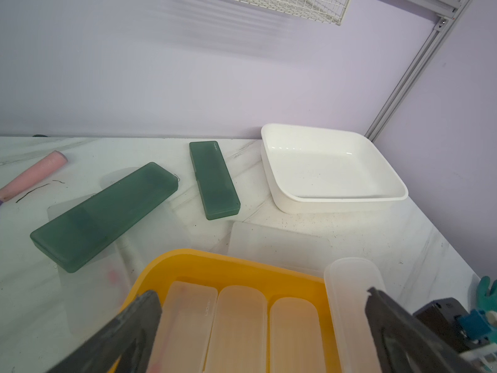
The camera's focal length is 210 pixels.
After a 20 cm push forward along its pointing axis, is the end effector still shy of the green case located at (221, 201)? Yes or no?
Yes
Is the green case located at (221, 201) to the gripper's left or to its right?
Left for the green case located at (221, 201).
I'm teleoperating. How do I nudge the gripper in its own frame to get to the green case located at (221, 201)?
Go 9.2 cm to the left, 12.9 cm down and 29.4 cm forward.
